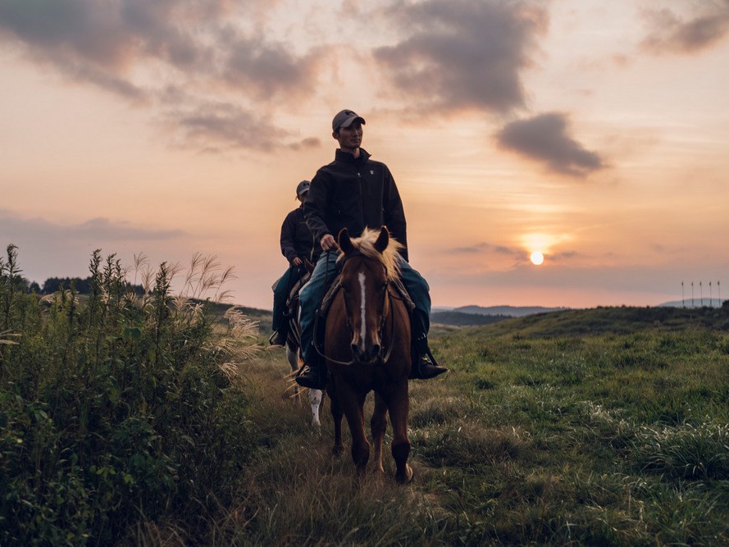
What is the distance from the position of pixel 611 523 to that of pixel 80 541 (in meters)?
3.79

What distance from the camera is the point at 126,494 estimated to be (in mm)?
4018

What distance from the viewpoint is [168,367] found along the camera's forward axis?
4479mm

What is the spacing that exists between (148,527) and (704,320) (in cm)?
2985

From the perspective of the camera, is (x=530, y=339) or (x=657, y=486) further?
(x=530, y=339)

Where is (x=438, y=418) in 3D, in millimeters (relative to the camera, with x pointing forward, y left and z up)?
(8332, -1043, -2057)

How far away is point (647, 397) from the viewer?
8660 mm

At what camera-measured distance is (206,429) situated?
470cm

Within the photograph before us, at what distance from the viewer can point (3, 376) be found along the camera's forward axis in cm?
408

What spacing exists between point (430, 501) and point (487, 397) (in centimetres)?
482

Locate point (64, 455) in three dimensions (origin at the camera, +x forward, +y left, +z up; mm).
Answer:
(3959, 2061, -1250)

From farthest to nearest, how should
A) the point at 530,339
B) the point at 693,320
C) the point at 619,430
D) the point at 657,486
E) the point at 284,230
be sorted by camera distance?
the point at 693,320
the point at 530,339
the point at 284,230
the point at 619,430
the point at 657,486

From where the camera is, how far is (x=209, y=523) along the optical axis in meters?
4.20

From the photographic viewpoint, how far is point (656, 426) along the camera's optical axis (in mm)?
7490

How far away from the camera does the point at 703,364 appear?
434 inches

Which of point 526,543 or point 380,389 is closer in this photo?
point 526,543

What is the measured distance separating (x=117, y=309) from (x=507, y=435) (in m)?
4.61

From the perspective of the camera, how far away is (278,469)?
551 centimetres

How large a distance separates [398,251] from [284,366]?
8972mm

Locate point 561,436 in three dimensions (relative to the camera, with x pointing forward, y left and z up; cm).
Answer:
(737, -245, -203)

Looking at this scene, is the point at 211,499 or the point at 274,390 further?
the point at 274,390

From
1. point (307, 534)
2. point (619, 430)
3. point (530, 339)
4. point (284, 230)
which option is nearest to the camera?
point (307, 534)

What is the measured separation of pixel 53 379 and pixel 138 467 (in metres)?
0.88
